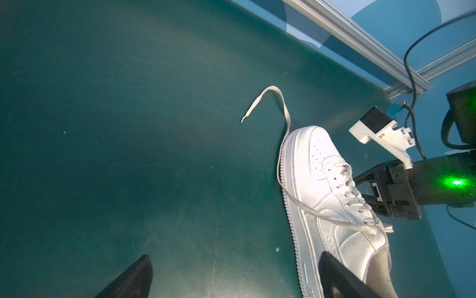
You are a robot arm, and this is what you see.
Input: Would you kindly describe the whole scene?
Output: A white lace-up shoe rests on a dark green surface, with one long lace trailing loose to its left. At the right, a dark robotic gripper with a glowing green light and a small white device attached reaches toward the laces. Two dark gripper fingertips show at the bottom edge, and a metal rail and blue panels are visible at the top right.
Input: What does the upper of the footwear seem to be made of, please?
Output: Smooth leather or imitation leather.
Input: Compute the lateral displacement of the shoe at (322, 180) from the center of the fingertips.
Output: 13.1 cm to the right
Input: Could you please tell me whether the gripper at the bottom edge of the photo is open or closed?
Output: It is open.
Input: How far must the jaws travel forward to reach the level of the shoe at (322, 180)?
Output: 14.3 cm
